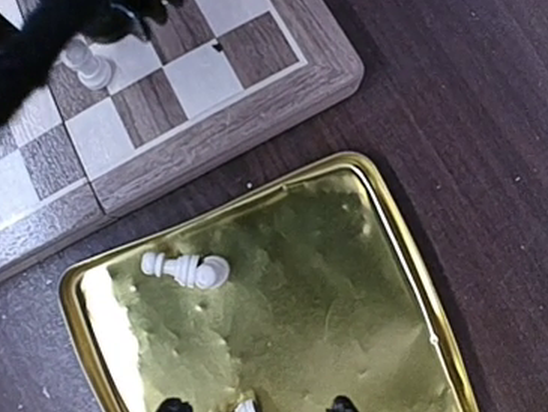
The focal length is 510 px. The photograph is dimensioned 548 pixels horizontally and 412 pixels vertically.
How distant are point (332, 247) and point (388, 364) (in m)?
0.068

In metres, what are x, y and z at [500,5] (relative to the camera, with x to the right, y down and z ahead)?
(0.139, -0.117, 0.272)

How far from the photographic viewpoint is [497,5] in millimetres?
272

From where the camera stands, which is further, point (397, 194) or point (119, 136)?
point (397, 194)

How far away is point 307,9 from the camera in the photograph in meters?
0.238

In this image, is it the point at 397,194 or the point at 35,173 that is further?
the point at 397,194

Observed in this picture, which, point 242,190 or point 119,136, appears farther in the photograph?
point 242,190

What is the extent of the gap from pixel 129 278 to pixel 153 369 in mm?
49

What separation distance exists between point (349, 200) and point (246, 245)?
56mm

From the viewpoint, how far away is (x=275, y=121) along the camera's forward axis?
235 mm

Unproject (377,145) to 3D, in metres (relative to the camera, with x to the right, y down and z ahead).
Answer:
(0.055, -0.031, 0.264)

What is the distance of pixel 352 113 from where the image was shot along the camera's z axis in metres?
0.265

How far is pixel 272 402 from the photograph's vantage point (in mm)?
251

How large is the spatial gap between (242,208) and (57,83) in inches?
4.50

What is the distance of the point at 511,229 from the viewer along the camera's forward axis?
26.1cm

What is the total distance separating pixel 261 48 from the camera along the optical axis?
0.237 m

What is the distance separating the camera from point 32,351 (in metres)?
0.253

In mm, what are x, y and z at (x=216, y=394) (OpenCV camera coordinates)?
(-28, 98, 251)

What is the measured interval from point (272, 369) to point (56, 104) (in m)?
0.173

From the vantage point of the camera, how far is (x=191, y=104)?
0.236 metres

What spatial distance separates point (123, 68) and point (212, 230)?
9.3 centimetres
